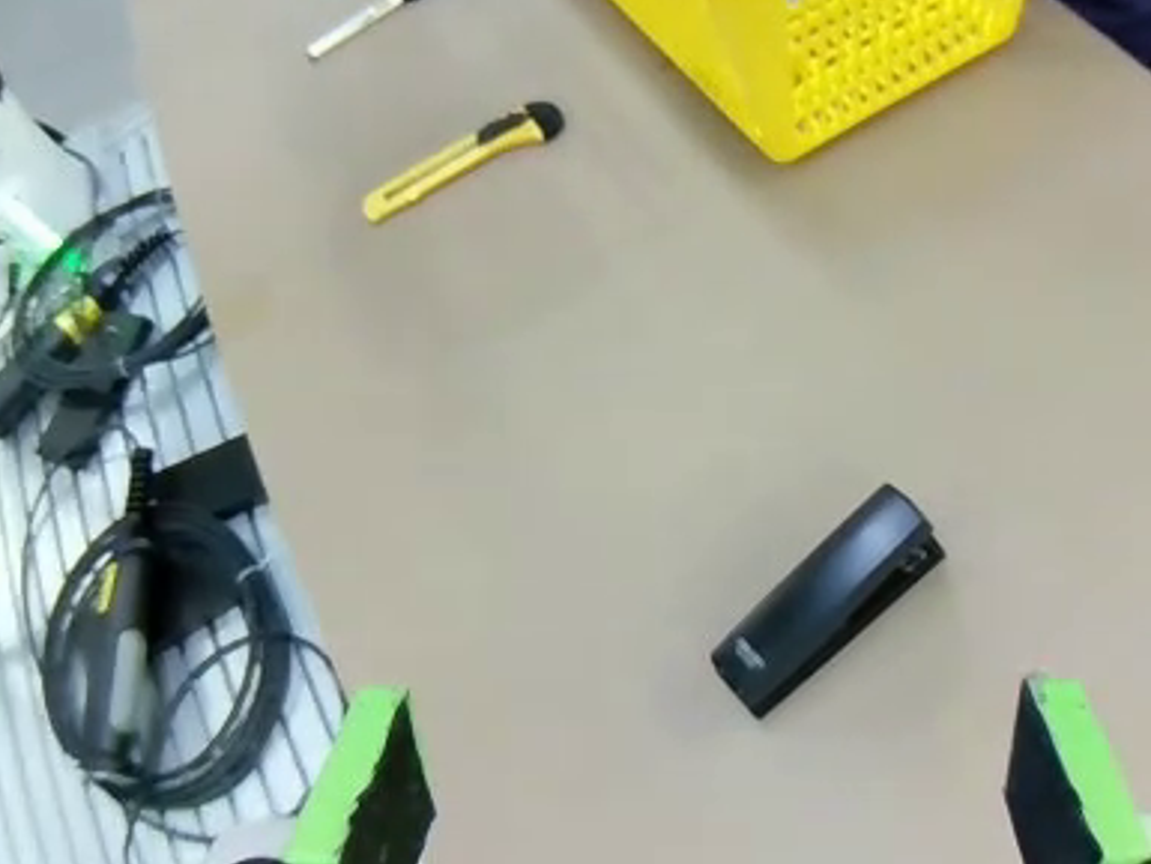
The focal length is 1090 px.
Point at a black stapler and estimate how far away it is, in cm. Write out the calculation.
Position in the image: (877, 554)
Edge pixels: (729, 688), (919, 515)
Size in pixels = √((919 − 729)² + (688 − 515)²) = 257 px
Real size ≈ 11.2 cm
Distance from the camera = focal length × real size ÷ size in pixels = 1090 × 11.2 ÷ 257 = 47.5 cm
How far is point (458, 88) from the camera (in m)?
0.747
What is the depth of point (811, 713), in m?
0.480
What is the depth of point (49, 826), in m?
0.655
